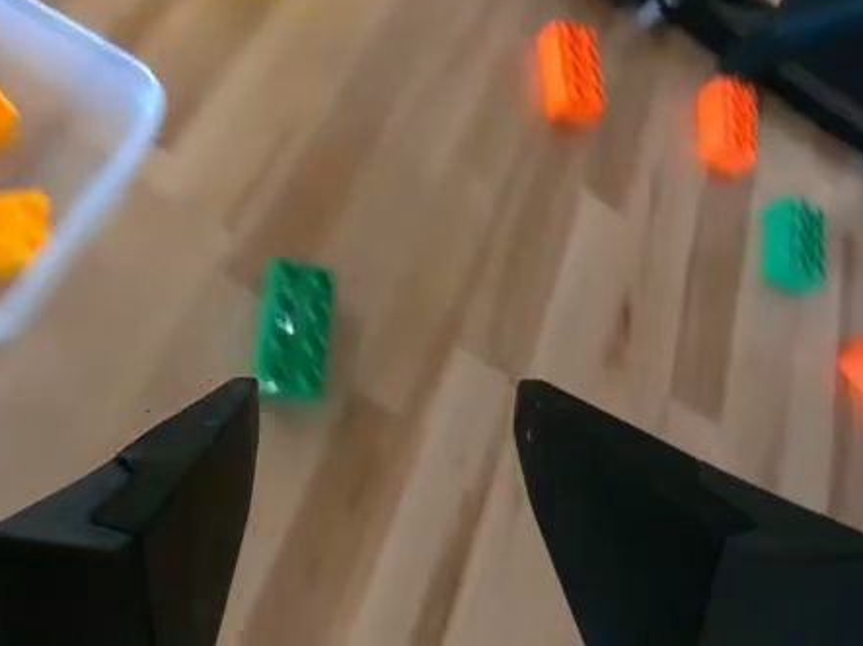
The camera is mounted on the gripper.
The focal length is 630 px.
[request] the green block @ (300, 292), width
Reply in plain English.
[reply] 3.3 centimeters
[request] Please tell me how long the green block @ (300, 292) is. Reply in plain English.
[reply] It's about 6.5 centimeters long.
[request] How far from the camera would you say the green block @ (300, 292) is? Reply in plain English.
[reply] It's roughly 29.5 centimeters from the lens.
